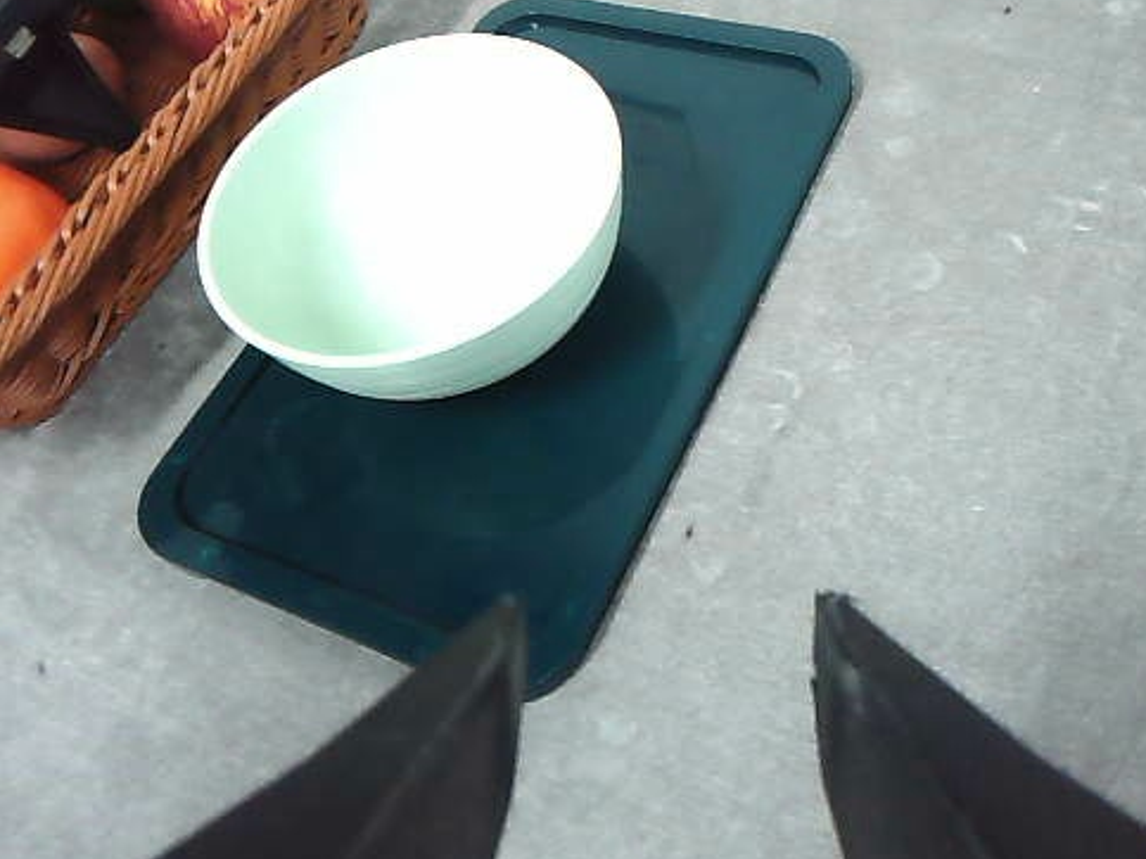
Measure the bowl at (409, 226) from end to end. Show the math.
Actual size: about 12.5 cm
Edges: (202, 215), (618, 215)
Size in the image = 618 - 202 = 416 px
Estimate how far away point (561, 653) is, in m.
0.299
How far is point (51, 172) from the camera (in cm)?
43.4
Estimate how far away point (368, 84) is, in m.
0.351
